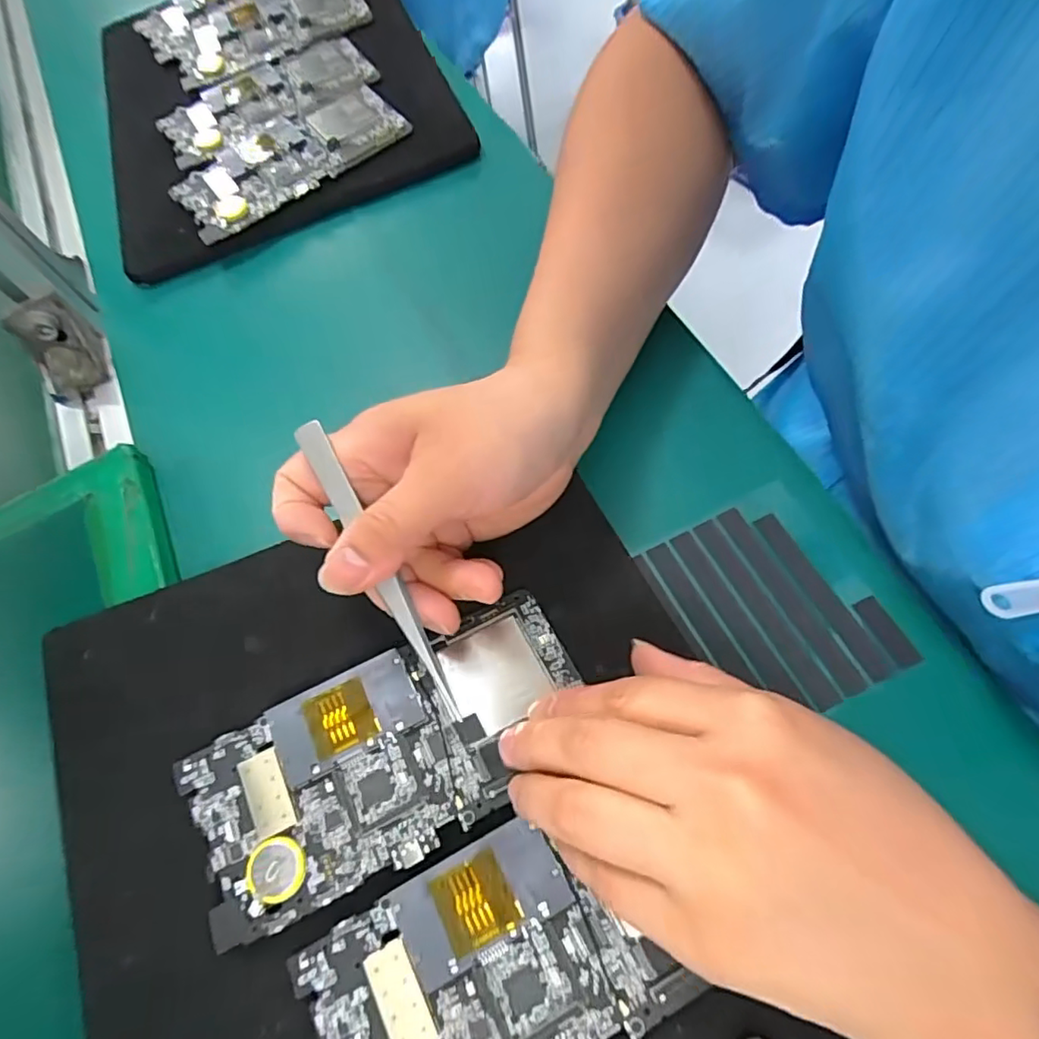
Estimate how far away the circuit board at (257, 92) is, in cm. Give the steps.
Edges: (171, 144), (362, 54)
True size ~ 15.6 cm
Apparent size = sqrt((362 - 171)**2 + (144 - 54)**2) = 211 px
Focal length ~ 600 px
Distance from the camera = focal length * true size / apparent size = 600 * 15.6 / 211 = 44.4 cm
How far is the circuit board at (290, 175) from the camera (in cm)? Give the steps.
Edges: (190, 216), (387, 102)
True size ~ 15.5 cm
Apparent size = sqrt((387 - 190)**2 + (216 - 102)**2) = 228 px
Distance from the camera = focal length * true size / apparent size = 600 * 15.5 / 228 = 40.8 cm
